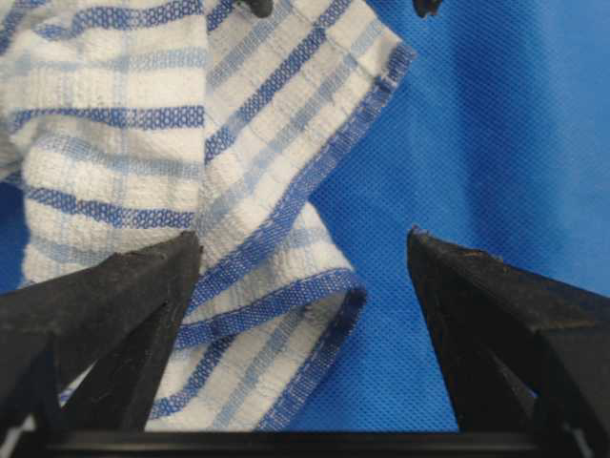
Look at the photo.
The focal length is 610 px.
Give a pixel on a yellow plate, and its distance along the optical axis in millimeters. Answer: can't see any yellow plate
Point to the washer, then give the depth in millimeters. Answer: not in this picture
